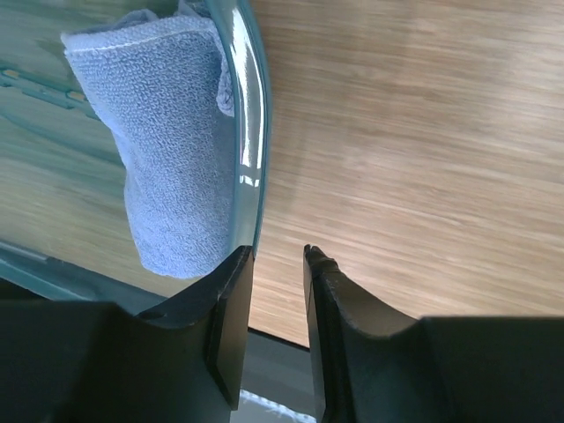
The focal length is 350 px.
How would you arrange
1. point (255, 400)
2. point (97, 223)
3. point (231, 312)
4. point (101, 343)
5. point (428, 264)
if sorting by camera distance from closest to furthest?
1. point (101, 343)
2. point (231, 312)
3. point (428, 264)
4. point (97, 223)
5. point (255, 400)

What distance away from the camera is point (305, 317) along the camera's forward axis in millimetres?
290

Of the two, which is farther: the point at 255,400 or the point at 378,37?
the point at 255,400

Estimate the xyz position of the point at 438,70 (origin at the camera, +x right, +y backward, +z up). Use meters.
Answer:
(0.072, -0.158, 0.065)

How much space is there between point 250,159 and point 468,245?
0.137 metres

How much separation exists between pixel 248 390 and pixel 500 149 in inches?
13.85

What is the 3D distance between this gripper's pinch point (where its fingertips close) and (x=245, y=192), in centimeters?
4.4

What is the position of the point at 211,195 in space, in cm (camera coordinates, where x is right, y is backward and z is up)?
(-3.8, -18.4, 0.8)

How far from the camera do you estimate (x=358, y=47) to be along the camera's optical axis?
0.539 feet

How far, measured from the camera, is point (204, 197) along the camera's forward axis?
0.603 ft

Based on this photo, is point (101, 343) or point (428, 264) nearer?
point (101, 343)

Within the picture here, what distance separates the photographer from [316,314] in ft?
0.333

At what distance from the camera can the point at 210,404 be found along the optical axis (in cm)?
7.5

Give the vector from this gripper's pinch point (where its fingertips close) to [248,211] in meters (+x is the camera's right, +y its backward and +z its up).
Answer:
(-0.016, -0.034, 0.018)

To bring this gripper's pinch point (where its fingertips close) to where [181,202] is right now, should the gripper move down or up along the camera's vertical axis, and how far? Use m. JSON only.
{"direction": "up", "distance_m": 0.023}

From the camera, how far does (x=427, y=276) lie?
0.737 ft

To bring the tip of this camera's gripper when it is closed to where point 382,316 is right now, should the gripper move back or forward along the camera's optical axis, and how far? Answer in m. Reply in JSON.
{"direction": "back", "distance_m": 0.074}

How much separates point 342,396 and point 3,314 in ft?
0.189

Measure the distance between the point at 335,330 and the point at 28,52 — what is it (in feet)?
0.919

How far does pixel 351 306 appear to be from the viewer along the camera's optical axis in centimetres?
8.2

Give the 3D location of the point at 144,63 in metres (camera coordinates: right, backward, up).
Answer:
(-0.062, -0.151, 0.066)

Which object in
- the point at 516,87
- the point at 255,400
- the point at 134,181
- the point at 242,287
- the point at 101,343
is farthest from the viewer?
the point at 255,400

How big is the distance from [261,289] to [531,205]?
19.7cm

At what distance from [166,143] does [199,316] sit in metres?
0.121

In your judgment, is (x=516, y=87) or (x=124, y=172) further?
(x=124, y=172)

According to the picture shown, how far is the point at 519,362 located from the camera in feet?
0.103

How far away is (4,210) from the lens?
358 millimetres
